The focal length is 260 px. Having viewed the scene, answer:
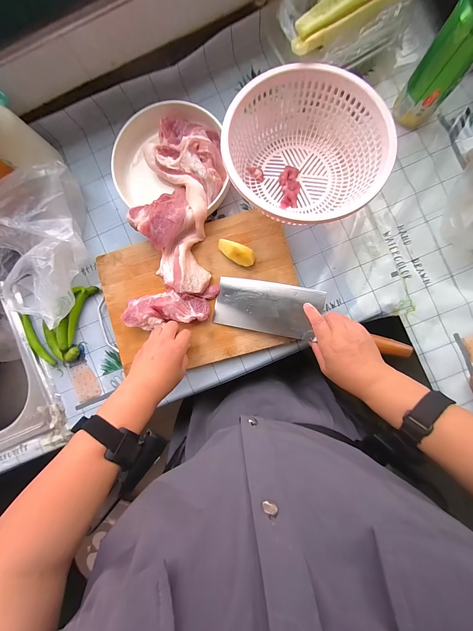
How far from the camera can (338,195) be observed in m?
0.449

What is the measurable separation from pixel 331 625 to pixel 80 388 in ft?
1.635

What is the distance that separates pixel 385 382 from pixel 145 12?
60.7cm

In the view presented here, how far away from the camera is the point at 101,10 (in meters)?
0.352

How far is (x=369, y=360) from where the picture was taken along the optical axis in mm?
350

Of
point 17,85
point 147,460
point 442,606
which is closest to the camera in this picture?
point 442,606

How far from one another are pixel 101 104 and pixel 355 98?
1.385ft

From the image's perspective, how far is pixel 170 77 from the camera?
1.486 ft

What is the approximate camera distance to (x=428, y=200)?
447 millimetres

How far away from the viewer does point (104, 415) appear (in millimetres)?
327

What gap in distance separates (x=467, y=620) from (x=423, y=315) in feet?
1.350

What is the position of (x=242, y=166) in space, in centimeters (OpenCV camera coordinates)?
(1.0, -24.9, 43.9)

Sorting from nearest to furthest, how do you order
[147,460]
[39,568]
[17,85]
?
[39,568], [147,460], [17,85]

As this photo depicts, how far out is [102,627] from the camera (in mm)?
137

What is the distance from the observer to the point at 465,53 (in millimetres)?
333

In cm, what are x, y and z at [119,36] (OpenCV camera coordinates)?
(-17.3, -41.2, 38.7)

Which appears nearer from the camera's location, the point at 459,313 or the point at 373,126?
the point at 373,126

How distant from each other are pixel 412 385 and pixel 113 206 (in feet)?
1.815

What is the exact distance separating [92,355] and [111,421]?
215 mm

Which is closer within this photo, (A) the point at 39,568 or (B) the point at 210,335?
(A) the point at 39,568

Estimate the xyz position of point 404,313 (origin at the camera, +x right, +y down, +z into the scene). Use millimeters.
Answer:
(288, -4, 449)

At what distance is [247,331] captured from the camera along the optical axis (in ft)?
1.484
